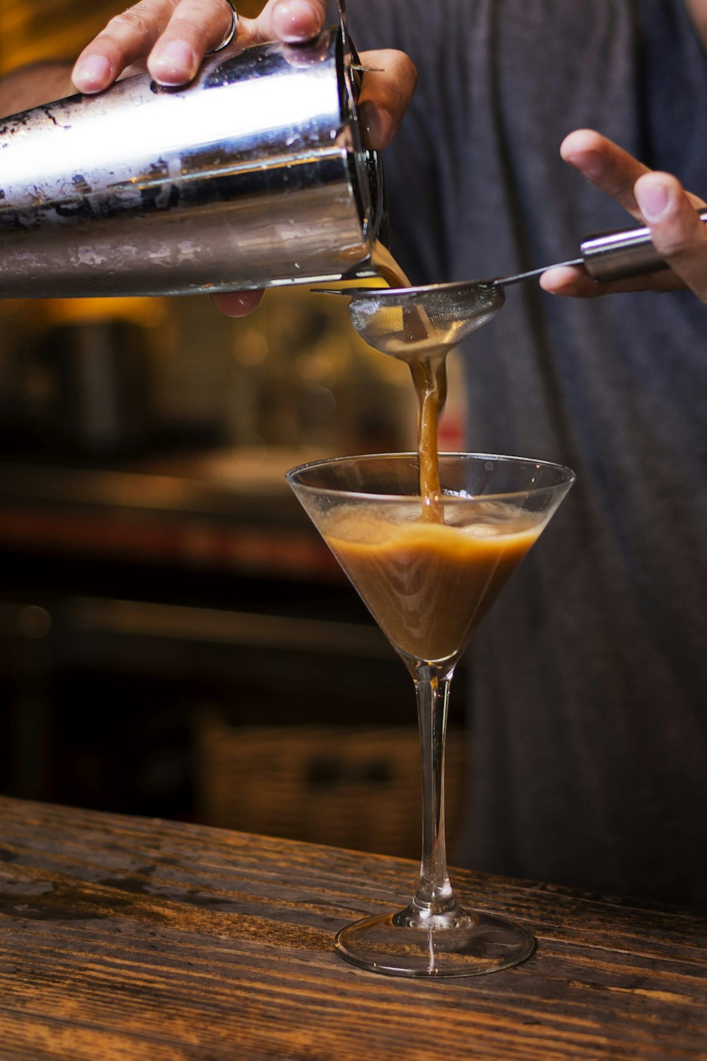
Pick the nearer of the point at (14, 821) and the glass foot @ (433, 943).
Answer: The glass foot @ (433, 943).
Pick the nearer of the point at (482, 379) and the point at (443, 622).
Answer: The point at (443, 622).
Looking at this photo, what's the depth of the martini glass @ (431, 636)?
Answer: Approx. 63.4 cm.
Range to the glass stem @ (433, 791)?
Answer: Approx. 62.8 cm.
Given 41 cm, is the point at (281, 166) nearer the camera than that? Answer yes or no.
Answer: No.
